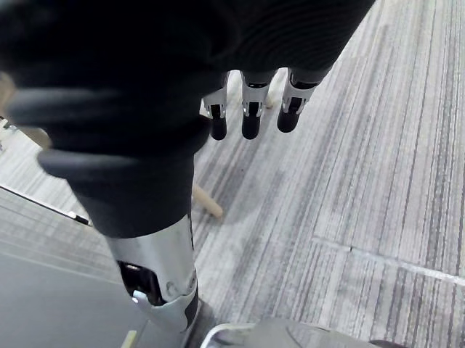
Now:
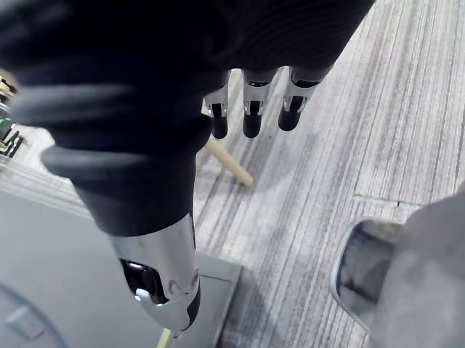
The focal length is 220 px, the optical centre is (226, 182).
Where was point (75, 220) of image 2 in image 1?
[15, 266]
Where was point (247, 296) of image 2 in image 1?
[205, 335]
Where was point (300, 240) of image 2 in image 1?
[261, 278]
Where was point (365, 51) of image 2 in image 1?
[331, 99]
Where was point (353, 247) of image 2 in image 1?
moved
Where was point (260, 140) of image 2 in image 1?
[233, 172]
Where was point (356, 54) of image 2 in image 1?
[323, 101]
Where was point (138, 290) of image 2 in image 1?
on the gripper
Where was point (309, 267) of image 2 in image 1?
[267, 307]
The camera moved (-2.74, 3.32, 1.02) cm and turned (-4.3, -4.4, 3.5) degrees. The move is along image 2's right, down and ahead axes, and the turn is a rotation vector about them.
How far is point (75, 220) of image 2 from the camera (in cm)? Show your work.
Same point in image 1: (15, 266)
Lens distortion: small
Without the rotation = (15, 266) rotated by (4.3, 4.4, -3.5) degrees = (54, 254)
Disparity in y = 254 - 220 = 34 px
Pixels from centre = 254 - 182 = 72 px
Depth = (focal length * move down - pixels from centre * move ahead) / disparity = (220 * 3.32 - 72 * 1.02) / 34 = (730.4 - 73.44) / 34 = 656.96 / 34 = 19.3 cm
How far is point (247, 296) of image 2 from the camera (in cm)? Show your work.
Same point in image 1: (205, 335)
Lens distortion: small
Without the rotation = (205, 335) rotated by (4.3, 4.4, -3.5) degrees = (231, 312)
Disparity in x = 231 - 247 = -16 px
Pixels from centre = 231 - 226 = 5 px
Depth = (focal length * move right - pixels from centre * move ahead) / disparity = (220 * (-2.74) - 5 * 1.02) / (-16) = (-602.8 - 5.1) / (-16) = -607.9 / (-16) = 38.0 cm
